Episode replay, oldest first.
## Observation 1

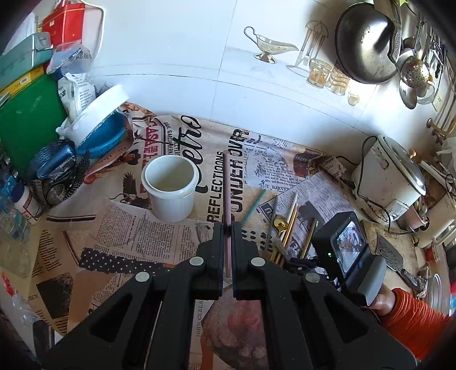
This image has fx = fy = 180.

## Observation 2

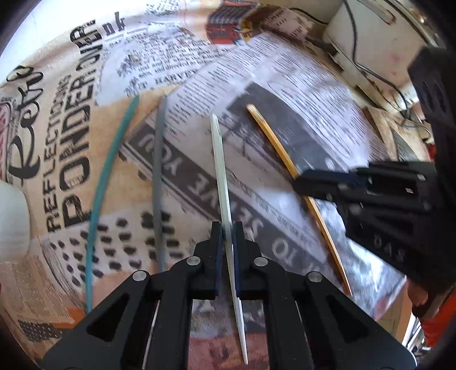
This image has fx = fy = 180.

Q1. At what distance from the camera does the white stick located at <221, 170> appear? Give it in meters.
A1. 0.136

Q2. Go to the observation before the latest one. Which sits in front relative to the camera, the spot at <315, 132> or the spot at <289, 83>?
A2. spot at <289, 83>

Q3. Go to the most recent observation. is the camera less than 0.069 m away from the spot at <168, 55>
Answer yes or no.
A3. no

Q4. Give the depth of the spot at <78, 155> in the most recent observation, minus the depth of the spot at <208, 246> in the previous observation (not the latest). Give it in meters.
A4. 0.022

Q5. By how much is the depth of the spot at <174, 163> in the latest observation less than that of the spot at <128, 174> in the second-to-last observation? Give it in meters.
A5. 0.221

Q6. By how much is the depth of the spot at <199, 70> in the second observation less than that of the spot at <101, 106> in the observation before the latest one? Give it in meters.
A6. 0.098

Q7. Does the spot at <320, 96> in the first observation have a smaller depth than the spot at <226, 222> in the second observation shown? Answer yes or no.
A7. no

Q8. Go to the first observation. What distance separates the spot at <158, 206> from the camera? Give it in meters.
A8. 0.267

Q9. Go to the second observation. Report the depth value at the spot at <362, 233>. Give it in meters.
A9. 0.064

